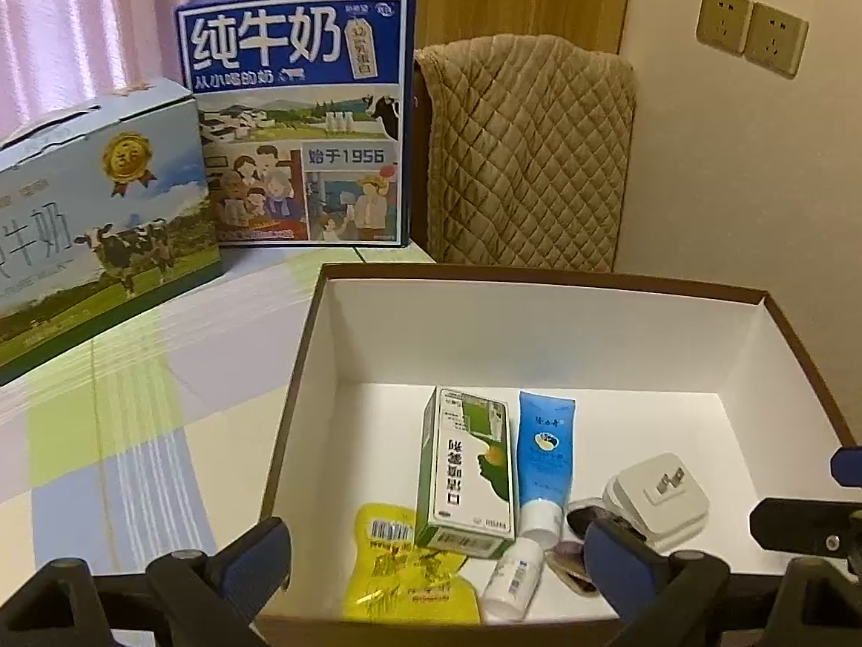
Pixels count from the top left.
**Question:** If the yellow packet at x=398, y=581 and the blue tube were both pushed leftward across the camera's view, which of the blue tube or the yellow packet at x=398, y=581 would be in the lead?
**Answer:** the yellow packet

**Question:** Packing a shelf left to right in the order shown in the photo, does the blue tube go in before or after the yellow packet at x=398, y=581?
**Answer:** after

